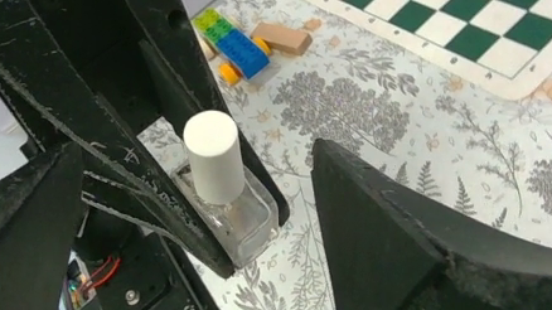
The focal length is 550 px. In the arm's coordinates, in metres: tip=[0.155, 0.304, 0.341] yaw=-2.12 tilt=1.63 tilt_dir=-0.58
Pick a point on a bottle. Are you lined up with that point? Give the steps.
Bottle: pixel (228, 200)
Where the gripper would land, going straight down: (200, 159)
Gap right in the image ≈ -0.004 m
Gap up in the image ≈ 0.003 m
Image right, in the arm's axes = (cos(yaw), sin(yaw)) = (cos(-2.12), sin(-2.12)) = (-0.522, -0.853)
Image up, in the arm's axes = (-sin(yaw), cos(yaw)) = (0.853, -0.522)
Move = gap right × image right + gap up × image up = -0.004 × (-0.522, -0.853) + 0.003 × (0.853, -0.522) = (0.005, 0.002) m
Goal = tip + move = (0.155, 0.304) + (0.005, 0.002) = (0.160, 0.306) m
Length of the move = √(0.005² + 0.002²) = 0.005 m
Lined up (within 0.02 m)? 0.005 < 0.02, so yes
